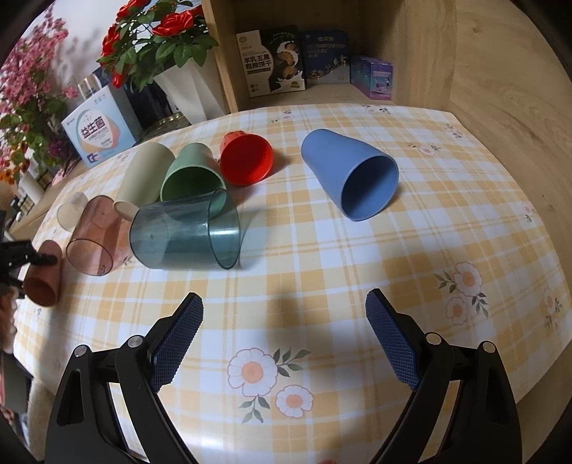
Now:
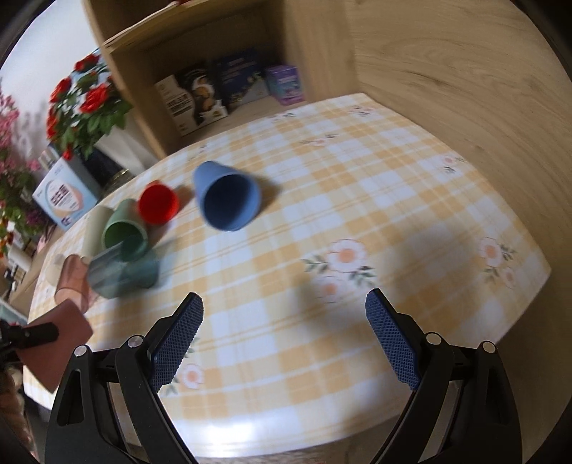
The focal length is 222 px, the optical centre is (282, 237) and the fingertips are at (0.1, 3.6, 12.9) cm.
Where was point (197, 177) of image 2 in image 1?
[315, 143]
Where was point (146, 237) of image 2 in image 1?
[225, 198]
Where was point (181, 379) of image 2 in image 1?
[273, 404]
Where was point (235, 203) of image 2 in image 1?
[366, 189]
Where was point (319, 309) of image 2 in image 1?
[448, 330]
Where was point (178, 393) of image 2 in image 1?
[265, 420]
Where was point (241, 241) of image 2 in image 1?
[367, 236]
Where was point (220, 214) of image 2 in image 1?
[350, 196]
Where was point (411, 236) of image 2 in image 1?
[508, 273]
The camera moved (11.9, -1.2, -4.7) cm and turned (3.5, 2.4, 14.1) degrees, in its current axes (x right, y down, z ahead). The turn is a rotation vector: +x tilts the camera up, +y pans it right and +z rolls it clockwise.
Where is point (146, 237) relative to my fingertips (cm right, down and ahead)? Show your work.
Same point in image 1: (225, 198)
Lens distortion: too large to triangulate
Depth by eye ≈ 28.3 cm
Right of the camera ≈ -20.1 cm
Down from the camera ≈ 0.0 cm
Offset = (right, down, depth) - fingertips = (-20.1, 0.0, 28.3) - (0.1, 3.6, 12.9) = (-20.2, -3.6, 15.4) cm
Is that point where the fingertips would close? no
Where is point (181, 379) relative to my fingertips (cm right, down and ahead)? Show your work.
Same point in image 1: (273, 404)
Lens distortion: too large to triangulate
Depth by eye ≈ 16.7 cm
Right of the camera ≈ -9.9 cm
Down from the camera ≈ 13.9 cm
Offset = (right, down, depth) - fingertips = (-9.9, 13.9, 16.7) - (0.1, 3.6, 12.9) = (-10.0, 10.3, 3.8) cm
Is that point where the fingertips would close? no
